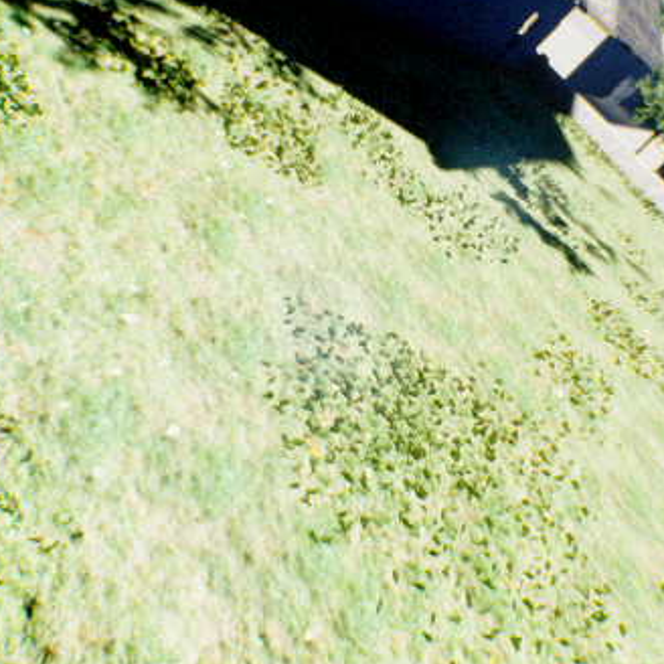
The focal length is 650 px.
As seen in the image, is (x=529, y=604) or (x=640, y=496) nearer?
(x=529, y=604)

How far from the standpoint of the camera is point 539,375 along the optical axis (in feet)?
27.9

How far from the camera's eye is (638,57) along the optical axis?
1378 inches

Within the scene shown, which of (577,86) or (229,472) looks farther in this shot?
(577,86)

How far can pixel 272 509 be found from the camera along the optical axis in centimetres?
484

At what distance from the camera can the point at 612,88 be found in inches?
1509

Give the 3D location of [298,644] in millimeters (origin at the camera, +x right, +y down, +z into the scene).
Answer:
(-166, 1894, 4355)

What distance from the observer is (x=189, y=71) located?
7.83 metres

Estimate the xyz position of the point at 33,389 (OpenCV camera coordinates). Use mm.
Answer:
(-1785, 314, 4350)

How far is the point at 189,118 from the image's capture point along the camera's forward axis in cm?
730

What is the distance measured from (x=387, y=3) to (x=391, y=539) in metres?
13.5

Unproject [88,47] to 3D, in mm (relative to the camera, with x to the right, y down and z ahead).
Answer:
(-2546, -3037, 6958)

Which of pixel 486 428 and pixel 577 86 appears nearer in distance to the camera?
pixel 486 428

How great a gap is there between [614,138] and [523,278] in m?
18.0

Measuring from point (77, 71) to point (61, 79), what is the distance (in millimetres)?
298

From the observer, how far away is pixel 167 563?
4.19m

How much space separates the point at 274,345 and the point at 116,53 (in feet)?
12.7

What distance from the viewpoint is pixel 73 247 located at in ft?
17.1

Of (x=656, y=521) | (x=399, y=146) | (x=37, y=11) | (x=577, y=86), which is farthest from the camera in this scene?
(x=577, y=86)

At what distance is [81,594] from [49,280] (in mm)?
2152

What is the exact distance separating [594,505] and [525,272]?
447 centimetres

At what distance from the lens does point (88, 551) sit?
13.0 feet

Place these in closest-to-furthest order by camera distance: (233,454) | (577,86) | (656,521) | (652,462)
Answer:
(233,454), (656,521), (652,462), (577,86)
